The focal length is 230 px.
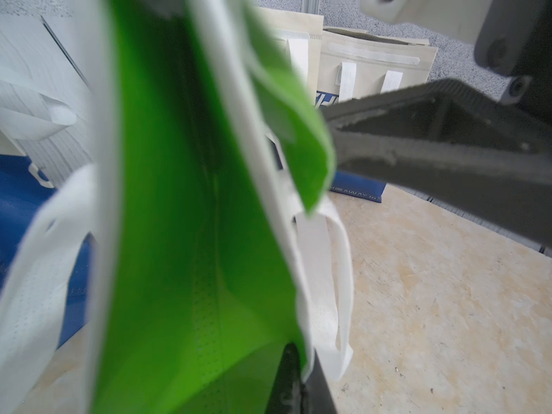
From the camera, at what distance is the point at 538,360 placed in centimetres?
25.4

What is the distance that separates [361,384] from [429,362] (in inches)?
3.59

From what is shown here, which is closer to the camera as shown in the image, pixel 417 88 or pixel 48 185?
pixel 417 88

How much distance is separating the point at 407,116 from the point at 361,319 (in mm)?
273

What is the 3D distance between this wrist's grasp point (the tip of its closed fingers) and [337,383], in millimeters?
189

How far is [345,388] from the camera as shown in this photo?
0.226m

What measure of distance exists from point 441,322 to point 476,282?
0.117 m

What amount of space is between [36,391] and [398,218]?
540 millimetres

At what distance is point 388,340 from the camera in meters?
0.267

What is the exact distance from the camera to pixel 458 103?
0.229 feet

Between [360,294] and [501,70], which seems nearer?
[501,70]

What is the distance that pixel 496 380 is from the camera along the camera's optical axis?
0.236 m

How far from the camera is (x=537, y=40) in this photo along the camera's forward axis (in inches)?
2.47

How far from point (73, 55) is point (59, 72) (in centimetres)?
3.1

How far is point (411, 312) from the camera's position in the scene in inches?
11.68

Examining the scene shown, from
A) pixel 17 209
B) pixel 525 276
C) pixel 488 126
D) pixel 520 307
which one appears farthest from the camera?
pixel 525 276

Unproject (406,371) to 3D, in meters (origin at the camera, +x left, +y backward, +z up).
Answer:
(-0.145, -0.241, -0.171)

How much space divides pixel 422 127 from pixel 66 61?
47.2 centimetres

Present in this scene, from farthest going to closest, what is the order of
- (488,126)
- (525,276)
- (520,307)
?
(525,276) → (520,307) → (488,126)

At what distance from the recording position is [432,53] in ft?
1.118

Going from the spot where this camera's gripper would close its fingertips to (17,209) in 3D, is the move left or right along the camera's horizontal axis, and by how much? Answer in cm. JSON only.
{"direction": "left", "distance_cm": 21.8}

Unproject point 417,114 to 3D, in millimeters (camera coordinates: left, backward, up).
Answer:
(-49, -77, 30)

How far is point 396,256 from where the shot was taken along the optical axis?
0.376 metres

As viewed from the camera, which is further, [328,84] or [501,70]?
[328,84]

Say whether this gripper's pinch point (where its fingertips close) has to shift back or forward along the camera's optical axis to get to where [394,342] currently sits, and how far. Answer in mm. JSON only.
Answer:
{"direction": "forward", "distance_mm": 173}

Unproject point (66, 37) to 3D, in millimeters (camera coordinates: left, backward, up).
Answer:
(285, -348, 217)

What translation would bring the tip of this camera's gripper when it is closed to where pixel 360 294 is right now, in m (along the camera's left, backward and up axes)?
(-0.112, -0.222, -0.061)
